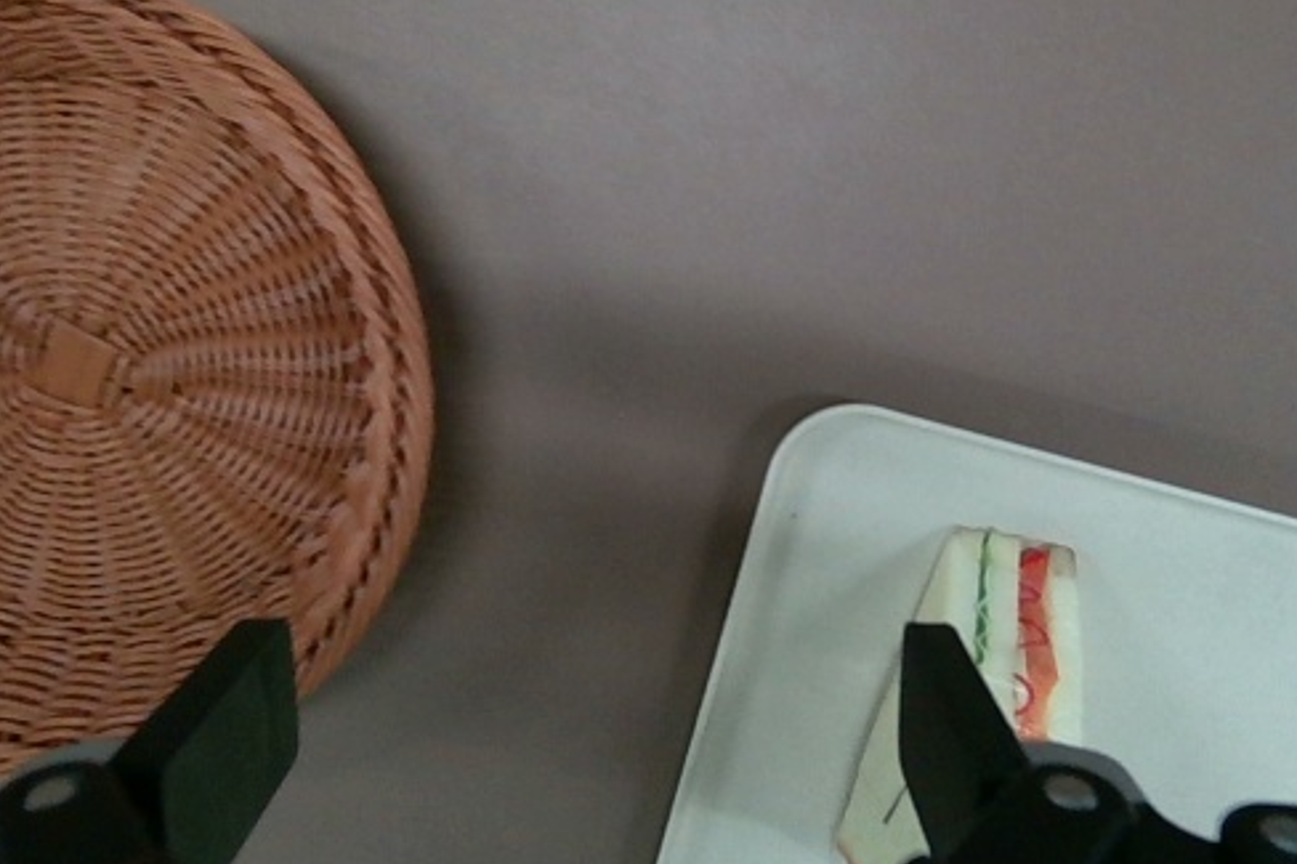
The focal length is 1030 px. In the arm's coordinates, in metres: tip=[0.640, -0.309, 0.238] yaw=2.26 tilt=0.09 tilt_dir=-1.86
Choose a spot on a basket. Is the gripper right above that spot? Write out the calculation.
Basket: at (78, 357)
Going straight down, the gripper lands at: (677, 381)
Error right in the image ~ -0.229 m
Error up in the image ~ 0.013 m
Image right, in the arm's axes = (cos(yaw), sin(yaw)) = (cos(2.26), sin(2.26)) = (-0.636, 0.772)
Image up, in the arm's axes = (-sin(yaw), cos(yaw)) = (-0.772, -0.636)
Move = error right * image right + error up * image up = -0.229 * (-0.636, 0.772) + 0.013 * (-0.772, -0.636) = (0.136, -0.185) m
Goal = tip + move = (0.640, -0.309) + (0.136, -0.185) = (0.776, -0.494) m
Distance to move = sqrt(0.136**2 + (-0.185)**2) = 0.230 m
Lined up (within 0.02 m)? 0.230 >= 0.02, so no
